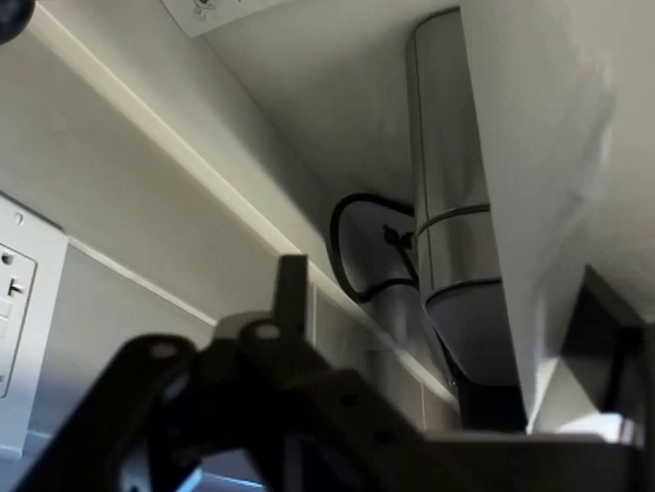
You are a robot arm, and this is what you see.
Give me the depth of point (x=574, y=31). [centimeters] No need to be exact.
approximately 19 cm
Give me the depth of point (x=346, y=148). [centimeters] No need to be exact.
approximately 62 cm
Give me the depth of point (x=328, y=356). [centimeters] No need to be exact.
approximately 65 cm
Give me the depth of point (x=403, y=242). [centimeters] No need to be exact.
approximately 73 cm
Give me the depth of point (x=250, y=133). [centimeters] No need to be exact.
approximately 54 cm
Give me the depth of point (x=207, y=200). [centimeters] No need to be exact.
approximately 48 cm
